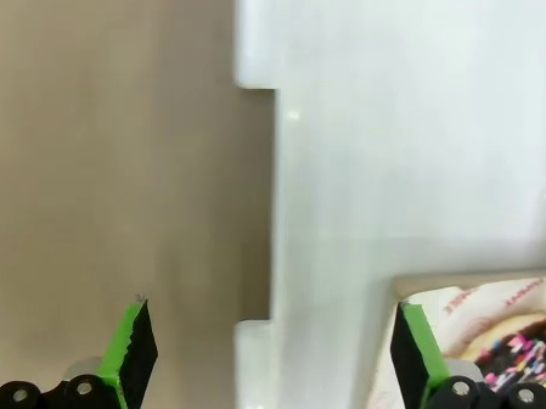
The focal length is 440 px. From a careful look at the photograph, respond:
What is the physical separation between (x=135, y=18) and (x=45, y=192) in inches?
3.61

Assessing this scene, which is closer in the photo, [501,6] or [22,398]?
[22,398]

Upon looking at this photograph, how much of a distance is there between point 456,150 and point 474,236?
44 millimetres

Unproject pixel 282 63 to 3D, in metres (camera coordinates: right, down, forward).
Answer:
(0.004, -0.052, 0.158)

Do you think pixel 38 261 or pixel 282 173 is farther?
pixel 38 261

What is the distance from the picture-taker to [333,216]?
190mm

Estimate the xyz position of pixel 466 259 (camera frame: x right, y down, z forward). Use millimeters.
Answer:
(94, 27, 200)

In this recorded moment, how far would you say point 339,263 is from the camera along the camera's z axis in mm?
197

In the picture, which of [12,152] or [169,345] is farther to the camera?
[169,345]

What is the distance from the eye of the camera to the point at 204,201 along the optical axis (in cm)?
19.4

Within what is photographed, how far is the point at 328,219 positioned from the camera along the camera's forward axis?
0.625 ft

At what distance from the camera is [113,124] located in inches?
7.22

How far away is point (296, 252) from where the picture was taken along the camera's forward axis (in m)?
0.19

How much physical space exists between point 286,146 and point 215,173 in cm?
3.5

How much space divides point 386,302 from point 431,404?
11.7 centimetres

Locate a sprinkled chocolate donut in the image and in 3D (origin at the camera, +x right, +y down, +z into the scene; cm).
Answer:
(528, 351), at (12.6, 7.2, 18.4)

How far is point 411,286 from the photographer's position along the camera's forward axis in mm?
194

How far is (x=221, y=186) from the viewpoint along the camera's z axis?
0.633 feet
